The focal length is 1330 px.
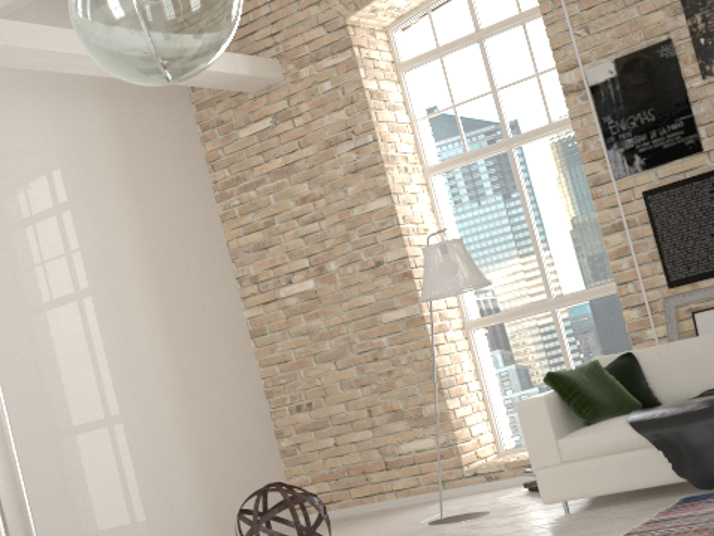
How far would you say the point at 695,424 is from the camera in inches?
286

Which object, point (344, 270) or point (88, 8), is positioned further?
point (344, 270)

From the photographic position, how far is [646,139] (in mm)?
9479

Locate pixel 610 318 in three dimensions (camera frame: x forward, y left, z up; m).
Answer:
(10.38, -1.84, -0.39)

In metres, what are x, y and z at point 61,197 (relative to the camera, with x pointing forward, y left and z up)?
(9.43, 2.11, 0.51)

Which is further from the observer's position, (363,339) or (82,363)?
(363,339)

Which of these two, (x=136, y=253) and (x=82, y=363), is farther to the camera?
(x=136, y=253)

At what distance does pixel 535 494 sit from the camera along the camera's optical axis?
356 inches

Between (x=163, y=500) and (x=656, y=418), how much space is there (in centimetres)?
373

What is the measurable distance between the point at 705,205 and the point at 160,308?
3871 mm

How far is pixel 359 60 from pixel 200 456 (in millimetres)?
3275

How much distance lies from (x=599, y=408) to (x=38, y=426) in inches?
139

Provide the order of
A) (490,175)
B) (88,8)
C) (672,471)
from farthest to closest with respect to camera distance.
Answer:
(490,175) > (672,471) > (88,8)

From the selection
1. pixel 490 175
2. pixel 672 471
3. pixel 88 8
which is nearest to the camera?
pixel 88 8

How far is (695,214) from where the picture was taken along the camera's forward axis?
30.7 feet

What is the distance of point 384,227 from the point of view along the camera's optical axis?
1044 cm

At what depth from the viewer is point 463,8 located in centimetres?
1083

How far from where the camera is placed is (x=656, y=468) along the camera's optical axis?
7384 mm

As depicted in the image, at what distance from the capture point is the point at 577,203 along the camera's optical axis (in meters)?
10.5

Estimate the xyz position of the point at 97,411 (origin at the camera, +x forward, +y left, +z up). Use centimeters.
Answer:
(914, 180, -100)

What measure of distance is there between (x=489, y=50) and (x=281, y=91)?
1.62 m

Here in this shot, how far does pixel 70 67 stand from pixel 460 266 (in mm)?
2906

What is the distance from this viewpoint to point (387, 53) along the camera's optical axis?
11.0 m
